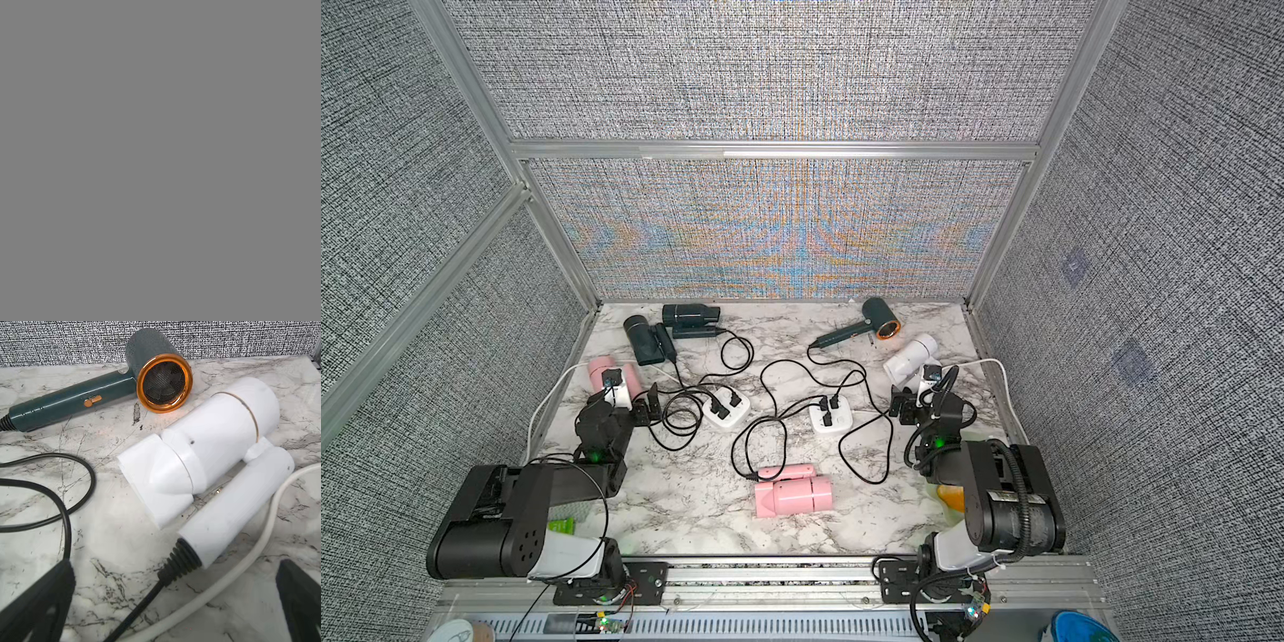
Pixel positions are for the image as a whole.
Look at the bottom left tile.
What up/down adjustment of the end effector, in its own frame, centers it on the white dryer near (208, 458)? Answer: Up: 11mm.
For the white dryer near (208, 458), what's the left/right correction for the gripper? Answer: Right: 24mm.
Please estimate how far the white dryer near (208, 458) lies ahead of the gripper tips along its pointing axis. Answer: 86mm.
